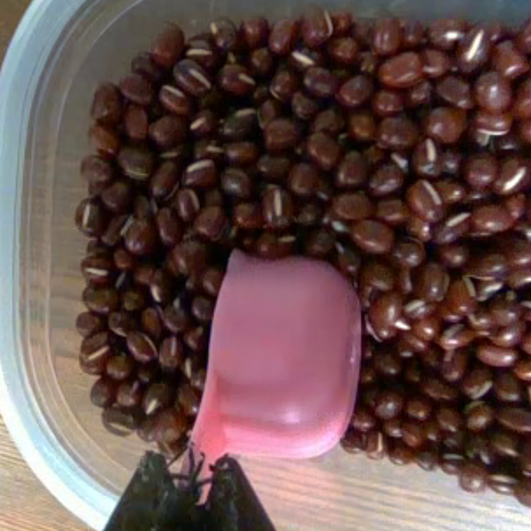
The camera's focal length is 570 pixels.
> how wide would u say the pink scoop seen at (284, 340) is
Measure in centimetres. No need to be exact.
3 cm
